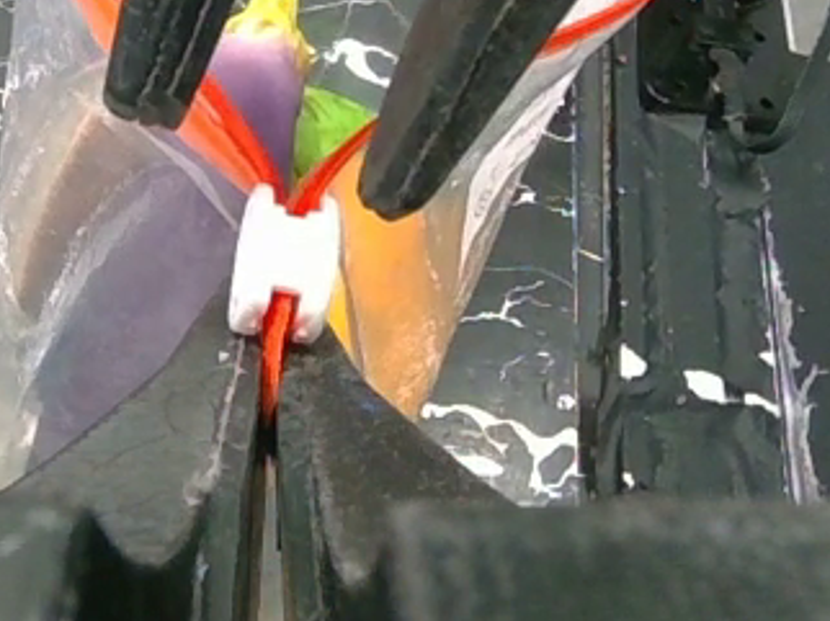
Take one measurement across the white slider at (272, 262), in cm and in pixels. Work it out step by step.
Physical span ≈ 1.1 cm
Edges: (237, 258), (339, 271)
Span in the image = √((339 − 237)² + (271 − 258)²) = 103 px
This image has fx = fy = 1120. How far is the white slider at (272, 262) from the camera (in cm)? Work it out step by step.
Distance = focal length × physical span ÷ span in the image = 1120 × 1.1 ÷ 103 = 12.0 cm
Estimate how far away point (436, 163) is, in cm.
11.2
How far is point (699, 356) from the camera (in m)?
0.426
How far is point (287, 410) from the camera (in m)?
0.104
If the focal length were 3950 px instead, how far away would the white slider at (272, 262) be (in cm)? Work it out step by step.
Distance = focal length × physical span ÷ span in the image = 3950 × 1.1 ÷ 103 = 42.2 cm
